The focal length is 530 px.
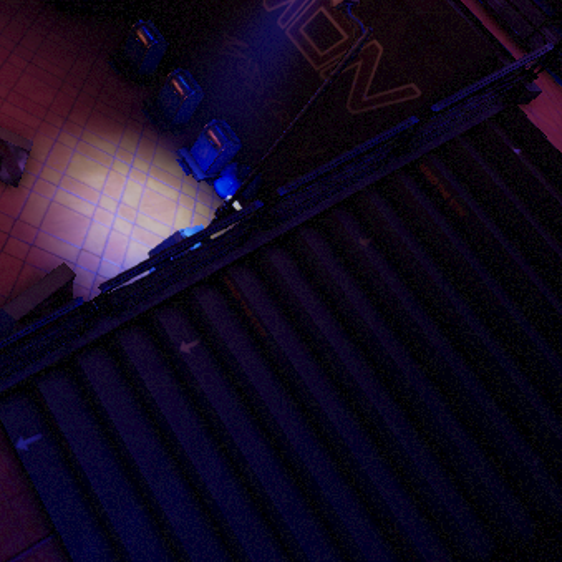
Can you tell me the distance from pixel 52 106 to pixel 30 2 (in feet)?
13.2

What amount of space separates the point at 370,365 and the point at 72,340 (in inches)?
188

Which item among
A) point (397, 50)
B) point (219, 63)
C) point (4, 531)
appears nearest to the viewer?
point (4, 531)

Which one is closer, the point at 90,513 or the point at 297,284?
the point at 90,513

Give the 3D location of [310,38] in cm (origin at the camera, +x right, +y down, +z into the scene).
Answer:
(55, -557, 1308)

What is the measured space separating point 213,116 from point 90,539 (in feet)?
38.4

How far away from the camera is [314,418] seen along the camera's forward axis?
27.5 ft

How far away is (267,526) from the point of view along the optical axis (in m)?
7.75

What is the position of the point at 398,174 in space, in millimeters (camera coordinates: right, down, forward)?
(1954, -1824, 10059)

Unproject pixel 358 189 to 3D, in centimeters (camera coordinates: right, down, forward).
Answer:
(124, -153, 966)

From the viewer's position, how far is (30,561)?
650 centimetres

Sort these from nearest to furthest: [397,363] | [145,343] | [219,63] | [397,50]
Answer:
[145,343]
[397,363]
[397,50]
[219,63]

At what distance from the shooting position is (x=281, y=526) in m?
7.63

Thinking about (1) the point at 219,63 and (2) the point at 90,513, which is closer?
(2) the point at 90,513

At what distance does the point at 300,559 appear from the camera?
7.54 metres

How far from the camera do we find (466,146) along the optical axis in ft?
34.7

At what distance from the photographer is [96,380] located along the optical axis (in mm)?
7708

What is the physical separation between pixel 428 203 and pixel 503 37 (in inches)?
264

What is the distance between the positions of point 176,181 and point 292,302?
18.8 feet

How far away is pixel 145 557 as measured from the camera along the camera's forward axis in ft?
23.1

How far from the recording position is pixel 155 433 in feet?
25.7

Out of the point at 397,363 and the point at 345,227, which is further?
the point at 345,227

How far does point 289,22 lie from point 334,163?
6.78 meters
